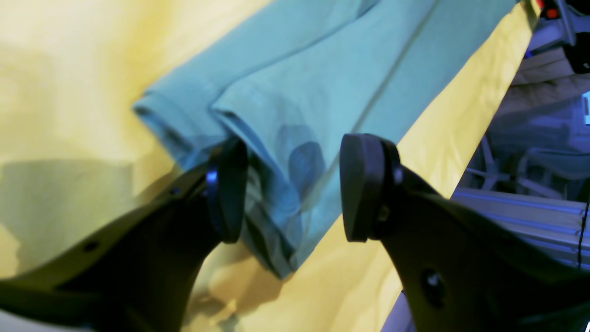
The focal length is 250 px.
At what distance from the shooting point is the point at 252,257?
0.498 ft

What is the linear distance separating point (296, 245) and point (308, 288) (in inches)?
1.82

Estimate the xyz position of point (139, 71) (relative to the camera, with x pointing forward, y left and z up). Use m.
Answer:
(0.110, 0.071, 0.043)

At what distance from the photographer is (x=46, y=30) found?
0.090 metres

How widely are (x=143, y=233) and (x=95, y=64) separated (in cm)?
8.1

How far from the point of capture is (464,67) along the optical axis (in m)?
0.302

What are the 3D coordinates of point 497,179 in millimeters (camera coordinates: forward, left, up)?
(2139, -1697, -95)

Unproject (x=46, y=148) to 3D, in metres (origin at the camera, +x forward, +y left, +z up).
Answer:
(0.095, 0.097, 0.008)

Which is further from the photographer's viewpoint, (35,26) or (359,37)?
(359,37)

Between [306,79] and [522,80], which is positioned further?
[522,80]

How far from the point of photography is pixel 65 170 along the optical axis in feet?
0.324

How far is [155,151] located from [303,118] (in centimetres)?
8.3

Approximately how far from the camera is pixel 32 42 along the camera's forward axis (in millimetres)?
87

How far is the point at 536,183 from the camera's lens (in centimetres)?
168.9

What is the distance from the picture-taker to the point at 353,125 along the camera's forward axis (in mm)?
187

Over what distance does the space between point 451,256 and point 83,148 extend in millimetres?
136

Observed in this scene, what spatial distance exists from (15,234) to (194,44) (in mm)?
107

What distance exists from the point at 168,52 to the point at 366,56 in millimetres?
136

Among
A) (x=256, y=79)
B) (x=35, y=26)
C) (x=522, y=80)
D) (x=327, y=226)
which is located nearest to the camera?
(x=35, y=26)

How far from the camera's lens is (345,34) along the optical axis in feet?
0.575

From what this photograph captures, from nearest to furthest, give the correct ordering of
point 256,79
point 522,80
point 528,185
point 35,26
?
point 35,26 < point 256,79 < point 522,80 < point 528,185

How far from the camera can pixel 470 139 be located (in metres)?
0.326
